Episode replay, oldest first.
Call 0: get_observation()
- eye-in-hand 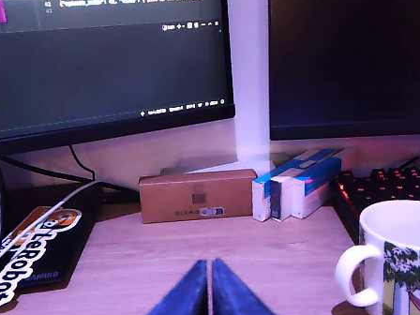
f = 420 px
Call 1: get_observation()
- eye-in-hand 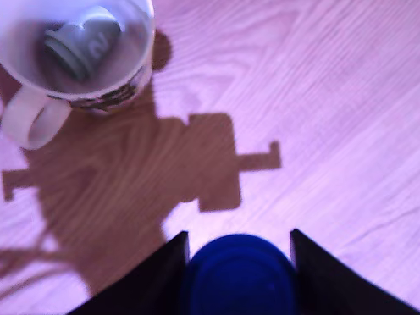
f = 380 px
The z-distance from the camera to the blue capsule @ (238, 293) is 0.099 metres.
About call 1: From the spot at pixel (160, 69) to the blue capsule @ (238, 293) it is 0.210 metres.
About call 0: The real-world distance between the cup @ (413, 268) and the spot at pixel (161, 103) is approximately 0.301 metres.
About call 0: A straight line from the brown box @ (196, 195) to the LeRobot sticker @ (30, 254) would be 0.203 metres long.
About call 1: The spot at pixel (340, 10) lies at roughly 0.297 metres from the camera.
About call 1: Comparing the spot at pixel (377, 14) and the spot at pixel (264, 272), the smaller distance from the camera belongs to the spot at pixel (264, 272).
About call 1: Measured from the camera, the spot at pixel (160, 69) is 0.279 metres away.
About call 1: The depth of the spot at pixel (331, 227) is 0.283 metres.
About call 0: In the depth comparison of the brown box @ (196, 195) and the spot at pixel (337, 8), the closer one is the spot at pixel (337, 8).
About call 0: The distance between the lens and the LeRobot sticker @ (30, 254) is 0.441 metres.
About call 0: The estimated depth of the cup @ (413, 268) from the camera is 0.301 metres.
